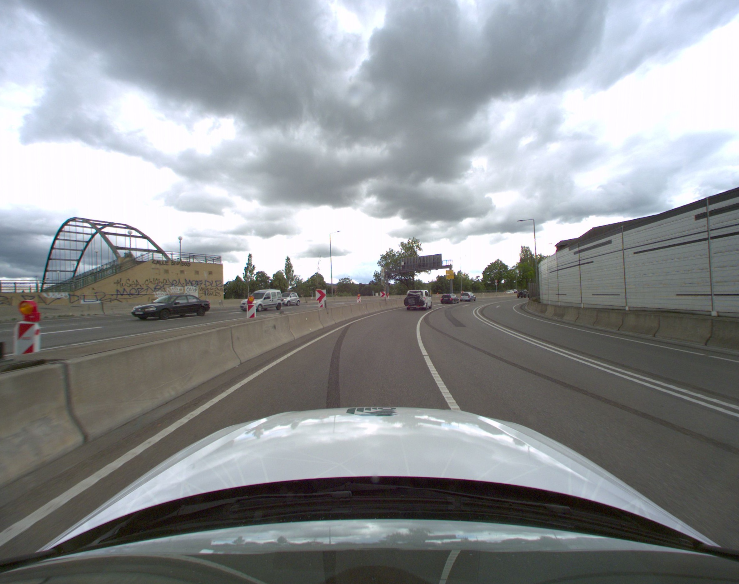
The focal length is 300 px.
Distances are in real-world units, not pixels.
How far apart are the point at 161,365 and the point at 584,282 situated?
2302 cm

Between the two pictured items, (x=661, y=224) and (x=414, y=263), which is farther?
(x=414, y=263)

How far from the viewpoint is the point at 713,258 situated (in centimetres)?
1073

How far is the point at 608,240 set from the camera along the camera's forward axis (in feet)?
55.0

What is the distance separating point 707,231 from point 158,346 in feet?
54.7

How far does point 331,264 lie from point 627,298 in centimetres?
3976

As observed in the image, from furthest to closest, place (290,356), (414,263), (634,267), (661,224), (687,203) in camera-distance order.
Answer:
1. (414,263)
2. (634,267)
3. (661,224)
4. (687,203)
5. (290,356)

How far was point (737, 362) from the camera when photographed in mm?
7159

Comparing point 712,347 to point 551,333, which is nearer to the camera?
point 712,347

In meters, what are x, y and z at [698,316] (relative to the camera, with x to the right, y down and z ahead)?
(11.71, 0.86, 10.90)

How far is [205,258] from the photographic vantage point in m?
30.9

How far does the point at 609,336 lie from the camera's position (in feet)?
38.5

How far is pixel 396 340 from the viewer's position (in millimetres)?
9986

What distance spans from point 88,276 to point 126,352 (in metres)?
57.6

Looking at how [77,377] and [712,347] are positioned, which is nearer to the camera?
[77,377]

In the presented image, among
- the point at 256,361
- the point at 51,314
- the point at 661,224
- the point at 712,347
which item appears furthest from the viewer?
the point at 51,314

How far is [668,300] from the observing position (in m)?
12.7

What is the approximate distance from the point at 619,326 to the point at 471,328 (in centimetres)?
653

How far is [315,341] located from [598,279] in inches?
690

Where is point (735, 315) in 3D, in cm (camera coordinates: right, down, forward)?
(1208, 77, 1013)

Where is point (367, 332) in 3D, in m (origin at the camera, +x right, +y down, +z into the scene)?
(-0.09, 1.61, 12.26)

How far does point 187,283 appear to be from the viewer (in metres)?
29.3

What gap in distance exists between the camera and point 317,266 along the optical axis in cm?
4839
